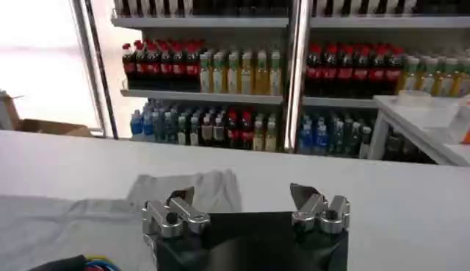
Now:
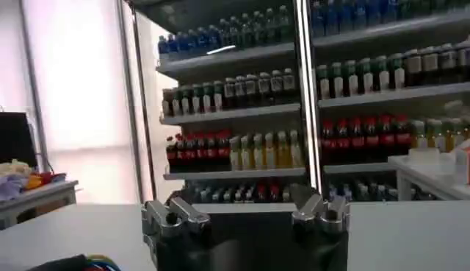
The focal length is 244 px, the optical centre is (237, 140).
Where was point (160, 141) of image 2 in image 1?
[117, 46]
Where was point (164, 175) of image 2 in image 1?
[122, 91]
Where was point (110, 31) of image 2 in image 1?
out of view
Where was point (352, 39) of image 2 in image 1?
out of view
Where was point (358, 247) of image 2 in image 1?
[353, 231]
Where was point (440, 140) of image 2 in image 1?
[429, 81]
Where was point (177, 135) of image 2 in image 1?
[136, 43]
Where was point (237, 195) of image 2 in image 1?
[206, 120]
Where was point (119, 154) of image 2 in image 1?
[64, 58]
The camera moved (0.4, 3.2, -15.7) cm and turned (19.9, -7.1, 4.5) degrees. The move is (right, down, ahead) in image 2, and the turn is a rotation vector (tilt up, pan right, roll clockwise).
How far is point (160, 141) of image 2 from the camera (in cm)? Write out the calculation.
In image 1: (117, 46)
Lens distortion: small
With the camera's turn undone = (117, 46) rotated by (-19.9, 7.1, -4.5) degrees = (156, 145)
Shift in x = 156 - 160 = -4 px, too small to triangulate
Estimated depth ≈ 229.1 cm
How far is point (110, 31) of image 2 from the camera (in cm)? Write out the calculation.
In image 1: out of view, so can't triangulate
Estimated depth ≈ 235.5 cm
